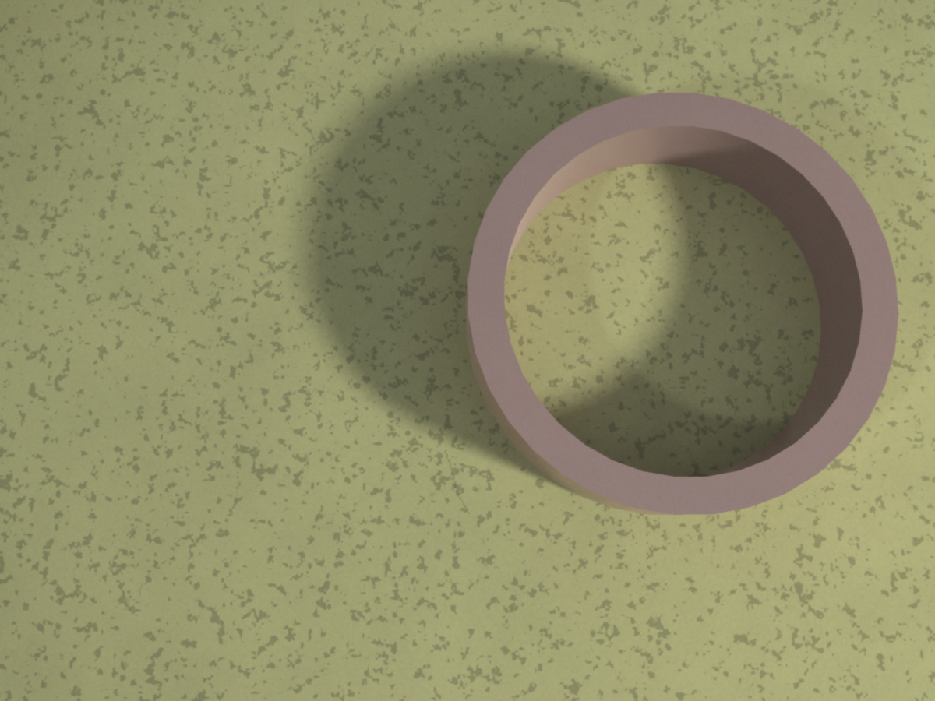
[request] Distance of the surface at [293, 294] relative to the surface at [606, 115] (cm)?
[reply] 8.2 cm
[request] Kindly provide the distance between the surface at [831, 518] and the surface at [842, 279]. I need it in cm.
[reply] 5.5 cm
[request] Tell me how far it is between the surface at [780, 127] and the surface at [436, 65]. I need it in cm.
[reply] 8.3 cm
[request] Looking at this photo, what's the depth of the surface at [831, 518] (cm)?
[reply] 23.0 cm
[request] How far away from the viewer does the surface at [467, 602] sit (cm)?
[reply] 22.5 cm
